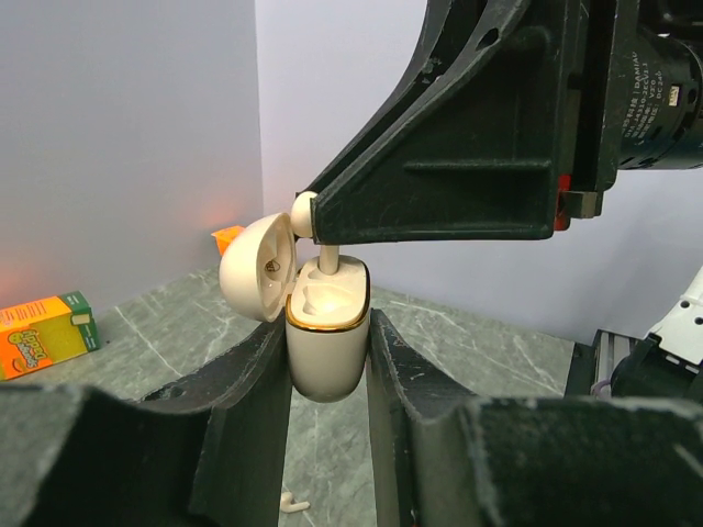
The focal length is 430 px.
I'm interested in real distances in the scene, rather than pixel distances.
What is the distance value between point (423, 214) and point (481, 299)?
2.283 ft

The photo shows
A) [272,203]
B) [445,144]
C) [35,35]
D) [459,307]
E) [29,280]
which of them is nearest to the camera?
[445,144]

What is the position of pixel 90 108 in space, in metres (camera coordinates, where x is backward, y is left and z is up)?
(-0.631, 0.385, 0.235)

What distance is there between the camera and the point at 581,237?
2.207ft

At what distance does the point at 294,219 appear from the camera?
0.454ft

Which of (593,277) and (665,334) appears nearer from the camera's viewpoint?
(665,334)

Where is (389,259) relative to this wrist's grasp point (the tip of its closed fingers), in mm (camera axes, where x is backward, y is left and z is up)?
(-720, -85, 31)

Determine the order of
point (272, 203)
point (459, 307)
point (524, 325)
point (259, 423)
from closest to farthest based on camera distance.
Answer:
point (259, 423) → point (524, 325) → point (459, 307) → point (272, 203)

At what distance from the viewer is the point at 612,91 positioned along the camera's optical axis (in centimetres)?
13.6

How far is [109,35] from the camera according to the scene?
62.3 centimetres

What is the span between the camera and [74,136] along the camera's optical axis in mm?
623

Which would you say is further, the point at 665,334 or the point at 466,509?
the point at 665,334

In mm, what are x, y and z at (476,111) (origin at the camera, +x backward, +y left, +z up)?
(-138, -41, 50)

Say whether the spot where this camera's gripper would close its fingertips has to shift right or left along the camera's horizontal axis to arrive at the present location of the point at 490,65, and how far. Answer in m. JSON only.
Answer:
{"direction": "right", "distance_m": 0.050}

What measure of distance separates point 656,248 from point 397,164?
0.657 metres

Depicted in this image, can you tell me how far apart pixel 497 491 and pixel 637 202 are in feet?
2.365

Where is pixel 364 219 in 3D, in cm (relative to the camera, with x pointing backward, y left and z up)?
(-13.6, -0.4, 1.5)

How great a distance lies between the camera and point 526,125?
0.141 metres

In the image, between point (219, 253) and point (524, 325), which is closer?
point (524, 325)

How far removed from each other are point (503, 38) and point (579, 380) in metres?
0.593

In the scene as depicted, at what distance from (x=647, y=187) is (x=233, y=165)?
729mm

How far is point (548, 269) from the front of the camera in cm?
71.6

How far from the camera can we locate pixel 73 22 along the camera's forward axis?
1.911ft

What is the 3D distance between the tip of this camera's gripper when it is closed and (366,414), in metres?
0.413

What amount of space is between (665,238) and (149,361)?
30.00 inches

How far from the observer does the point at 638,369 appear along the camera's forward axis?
0.402m

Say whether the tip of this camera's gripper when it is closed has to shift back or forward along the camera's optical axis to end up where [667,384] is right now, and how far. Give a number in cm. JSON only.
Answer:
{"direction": "forward", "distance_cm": 23.6}
